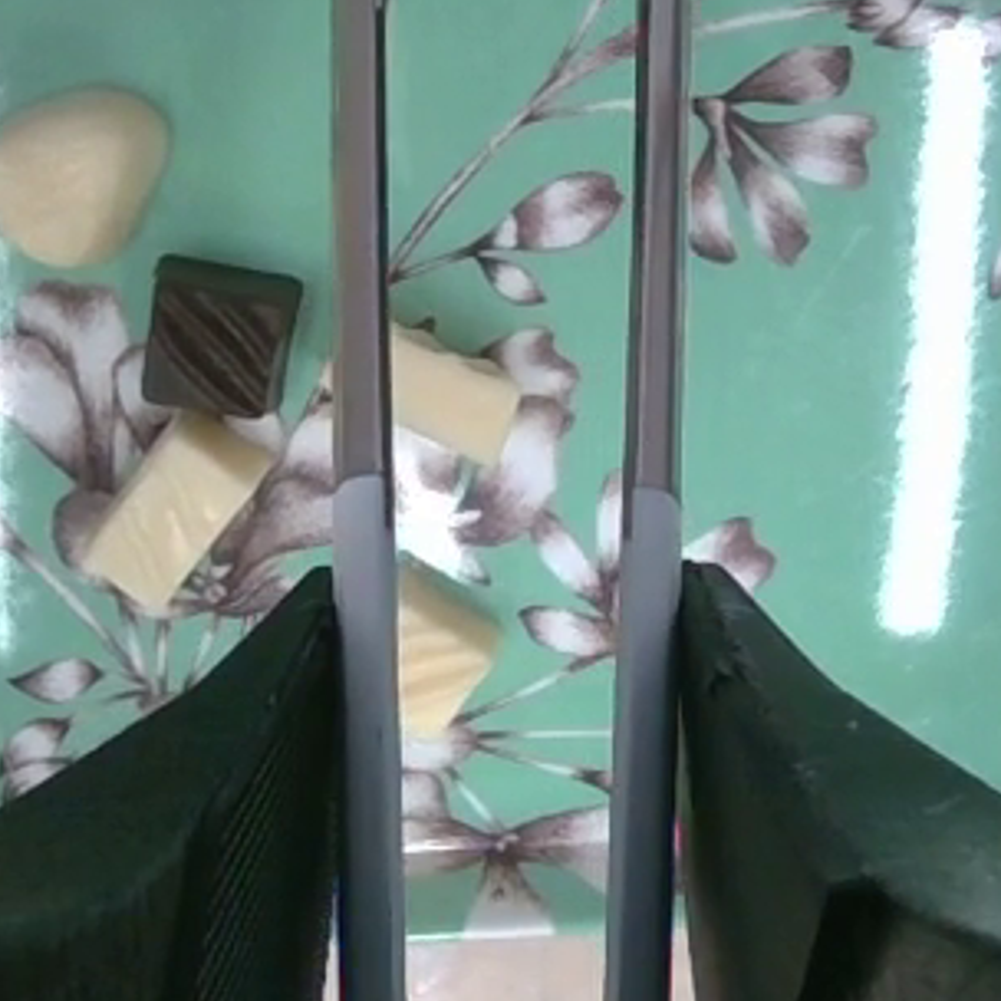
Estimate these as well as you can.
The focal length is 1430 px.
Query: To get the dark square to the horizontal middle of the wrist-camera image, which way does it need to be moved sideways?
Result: right
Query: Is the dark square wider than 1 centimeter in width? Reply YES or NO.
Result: YES
